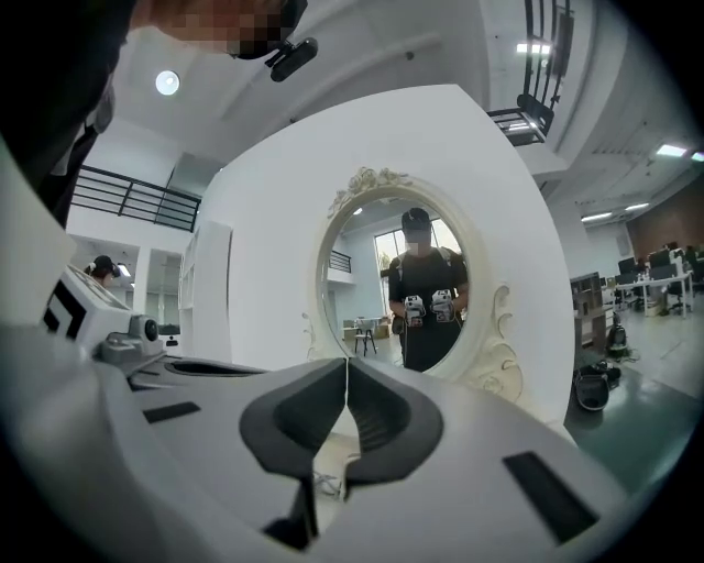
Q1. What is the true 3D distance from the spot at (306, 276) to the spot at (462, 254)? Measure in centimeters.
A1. ~50 cm

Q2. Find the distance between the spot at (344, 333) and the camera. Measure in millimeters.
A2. Approximately 532 mm.

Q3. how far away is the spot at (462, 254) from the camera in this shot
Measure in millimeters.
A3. Approximately 361 mm.

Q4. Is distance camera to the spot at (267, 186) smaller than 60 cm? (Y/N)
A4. N

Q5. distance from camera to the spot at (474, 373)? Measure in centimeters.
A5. That's 30 cm.

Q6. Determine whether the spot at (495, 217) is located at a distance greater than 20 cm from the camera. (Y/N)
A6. Y

